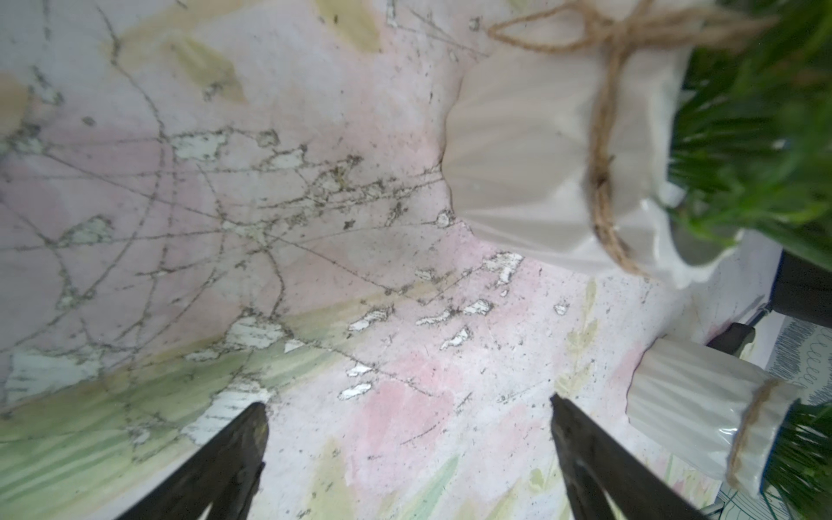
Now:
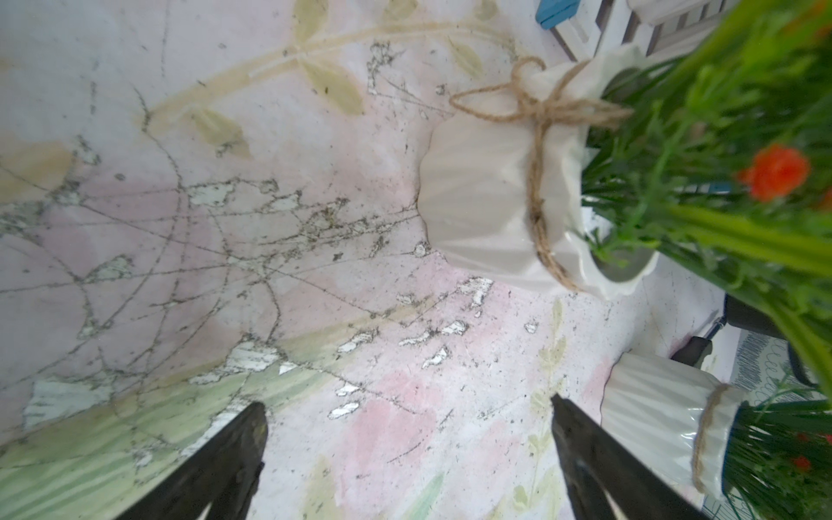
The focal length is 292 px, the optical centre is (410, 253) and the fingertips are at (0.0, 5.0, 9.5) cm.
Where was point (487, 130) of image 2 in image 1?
[540, 65]
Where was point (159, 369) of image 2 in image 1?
[151, 344]
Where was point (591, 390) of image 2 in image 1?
[619, 376]
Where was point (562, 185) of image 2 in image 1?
[645, 135]
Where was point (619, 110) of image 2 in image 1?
[749, 21]
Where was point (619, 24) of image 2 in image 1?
out of view
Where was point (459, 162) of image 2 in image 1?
[500, 110]
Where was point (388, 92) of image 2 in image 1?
[411, 24]
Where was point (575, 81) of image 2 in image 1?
out of view
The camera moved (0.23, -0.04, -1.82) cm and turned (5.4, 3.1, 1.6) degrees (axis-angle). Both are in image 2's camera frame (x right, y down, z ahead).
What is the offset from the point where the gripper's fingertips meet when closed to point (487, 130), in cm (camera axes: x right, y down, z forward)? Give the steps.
Same point in image 1: (540, 65)
Lens distortion: small
Corrected for the turn = (540, 65) rotated by (-5.4, -3.1, -1.6) degrees = (511, 102)
Disparity in y = 102 − 130 = -28 px
Pixels from centre = 102 − 253 = -151 px
Depth = (focal length × move down − pixels from centre × move ahead) ÷ disparity = (292 × (-0.04) − (-151) × (-1.82)) ÷ (-28) = (-11.68 − 274.82) ÷ (-28) = -286.5 ÷ (-28) = 10.2 cm
Right of the camera ≈ 2.7 cm
Down from the camera ≈ -4.0 cm
From the fingertips = (right, down, depth) − fingertips = (2.7, -4.0, 10.2) − (0.0, 5.0, 9.5) = (2.7, -9.0, 0.7) cm
Between the fingers? no
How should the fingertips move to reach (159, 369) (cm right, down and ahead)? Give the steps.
Same point in image 1: (151, 344)
Lens distortion: small
Corrected for the turn = (151, 344) rotated by (-5.4, -3.1, -1.6) degrees = (114, 389)
Disparity in x = 114 − 159 = -45 px
Pixels from centre = 114 − 410 = -296 px
Depth = (focal length × move right − pixels from centre × move ahead) ÷ disparity = (292 × 0.23 − (-296) × (-1.82)) ÷ (-45) = (67.16 − 538.72) ÷ (-45) = -471.56 ÷ (-45) = 10.5 cm
Right of the camera ≈ -9.0 cm
Down from the camera ≈ 3.9 cm
From the fingertips = (right, down, depth) − fingertips = (-9.0, 3.9, 10.5) − (0.0, 5.0, 9.5) = (-9.0, -1.1, 1.0) cm
Between the fingers? no
